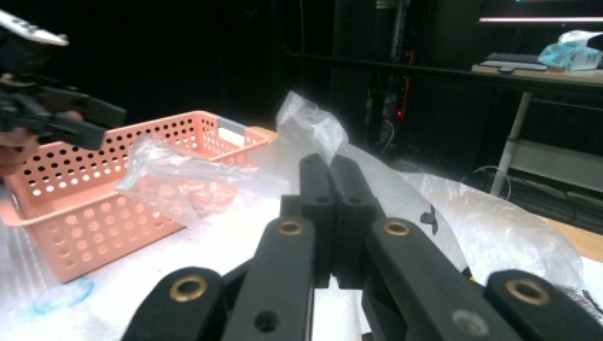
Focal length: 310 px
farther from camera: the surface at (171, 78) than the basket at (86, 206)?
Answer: Yes
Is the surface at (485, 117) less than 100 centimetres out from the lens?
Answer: No
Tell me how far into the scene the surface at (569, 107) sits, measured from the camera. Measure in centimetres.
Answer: Its depth is about 128.9 centimetres.
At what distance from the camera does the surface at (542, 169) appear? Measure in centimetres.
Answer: It's 140.1 centimetres away.
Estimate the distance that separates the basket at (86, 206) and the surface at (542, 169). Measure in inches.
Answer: Just about 67.5 inches.
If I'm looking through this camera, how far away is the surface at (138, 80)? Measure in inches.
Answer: It's roughly 47.6 inches from the lens.
